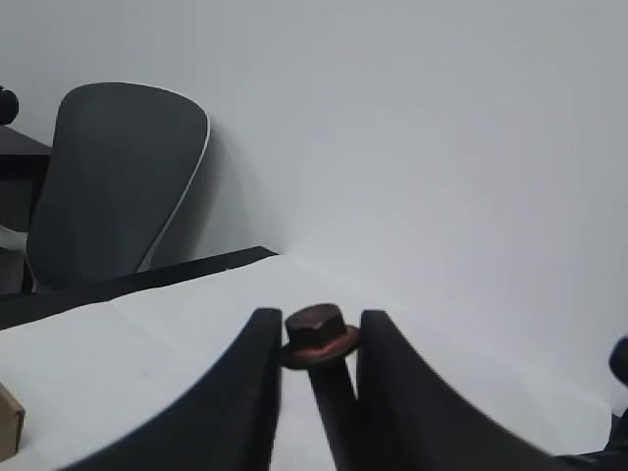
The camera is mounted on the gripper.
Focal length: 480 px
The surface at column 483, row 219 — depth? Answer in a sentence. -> Its depth is about 73.1 centimetres.
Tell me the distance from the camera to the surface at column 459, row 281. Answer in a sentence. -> The depth is 76.5 centimetres.
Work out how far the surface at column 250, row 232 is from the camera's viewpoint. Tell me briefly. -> Looks like 101.2 centimetres.
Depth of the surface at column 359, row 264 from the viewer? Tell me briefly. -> 86.5 centimetres or so.
